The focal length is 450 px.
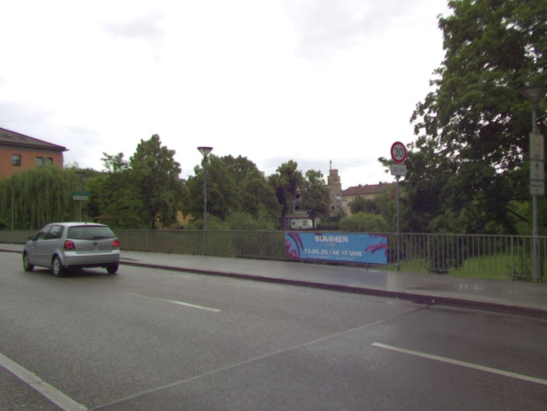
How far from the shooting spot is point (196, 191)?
68.7m

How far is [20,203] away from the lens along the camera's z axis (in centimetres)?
4689

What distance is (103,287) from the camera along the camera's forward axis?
420 inches

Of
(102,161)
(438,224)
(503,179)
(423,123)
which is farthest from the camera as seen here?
(102,161)

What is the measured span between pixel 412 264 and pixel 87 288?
8.14m

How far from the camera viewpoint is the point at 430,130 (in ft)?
70.9

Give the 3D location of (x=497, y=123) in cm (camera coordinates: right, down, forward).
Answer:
(949, -339, 1826)

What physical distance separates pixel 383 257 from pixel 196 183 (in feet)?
199

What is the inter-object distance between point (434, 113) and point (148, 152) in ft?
161

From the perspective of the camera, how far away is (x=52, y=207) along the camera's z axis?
48.5m

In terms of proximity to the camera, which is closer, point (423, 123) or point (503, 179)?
point (503, 179)

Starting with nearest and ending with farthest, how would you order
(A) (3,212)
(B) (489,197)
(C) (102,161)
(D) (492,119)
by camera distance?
(D) (492,119) → (B) (489,197) → (A) (3,212) → (C) (102,161)

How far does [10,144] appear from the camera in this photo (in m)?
59.9

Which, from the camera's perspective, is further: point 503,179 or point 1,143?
point 1,143

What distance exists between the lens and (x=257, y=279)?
11508mm

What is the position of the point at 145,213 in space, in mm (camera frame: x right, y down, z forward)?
(-16197, 978, 59411)

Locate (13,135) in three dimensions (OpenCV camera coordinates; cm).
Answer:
(-3440, -902, 6378)

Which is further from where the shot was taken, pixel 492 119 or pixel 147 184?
pixel 147 184

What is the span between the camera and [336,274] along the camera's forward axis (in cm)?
1352

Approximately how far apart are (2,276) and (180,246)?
287 inches

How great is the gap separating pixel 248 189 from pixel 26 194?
37011 mm

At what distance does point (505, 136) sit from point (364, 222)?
52.8 m

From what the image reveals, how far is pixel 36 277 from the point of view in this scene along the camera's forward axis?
13.0 metres
